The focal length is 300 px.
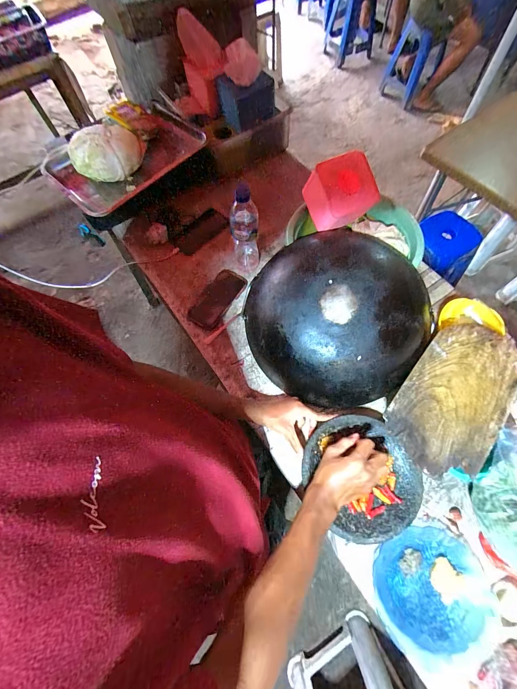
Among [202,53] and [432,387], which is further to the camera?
[202,53]

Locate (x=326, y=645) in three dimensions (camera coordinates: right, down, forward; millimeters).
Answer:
(251, 1111, 1092)

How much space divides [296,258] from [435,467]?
46.1cm

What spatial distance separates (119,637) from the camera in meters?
0.19

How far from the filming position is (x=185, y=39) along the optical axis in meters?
0.69

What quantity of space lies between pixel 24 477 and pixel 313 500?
1.297 ft

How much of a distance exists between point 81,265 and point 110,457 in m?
2.24

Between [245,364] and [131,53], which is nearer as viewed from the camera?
[245,364]

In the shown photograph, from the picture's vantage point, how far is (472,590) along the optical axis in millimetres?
497

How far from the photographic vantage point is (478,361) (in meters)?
0.57

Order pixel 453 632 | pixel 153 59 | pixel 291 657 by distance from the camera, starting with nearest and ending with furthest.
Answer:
1. pixel 453 632
2. pixel 153 59
3. pixel 291 657

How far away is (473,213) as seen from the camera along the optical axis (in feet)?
5.95

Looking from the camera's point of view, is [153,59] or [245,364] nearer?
[245,364]

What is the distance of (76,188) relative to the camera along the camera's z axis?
2.599 ft

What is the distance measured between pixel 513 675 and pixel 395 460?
32.4cm

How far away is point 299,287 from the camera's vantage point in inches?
22.34

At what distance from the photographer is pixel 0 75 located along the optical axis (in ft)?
4.75

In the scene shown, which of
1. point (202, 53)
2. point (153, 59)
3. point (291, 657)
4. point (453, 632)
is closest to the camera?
point (453, 632)

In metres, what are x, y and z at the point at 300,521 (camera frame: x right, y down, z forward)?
(0.059, 0.253, 0.421)

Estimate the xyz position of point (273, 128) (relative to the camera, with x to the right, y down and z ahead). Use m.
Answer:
(0.044, -0.629, 0.859)

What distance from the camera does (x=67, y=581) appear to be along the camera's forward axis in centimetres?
16.6

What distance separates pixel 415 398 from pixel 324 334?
0.672 feet

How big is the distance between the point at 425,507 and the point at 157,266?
82.1cm
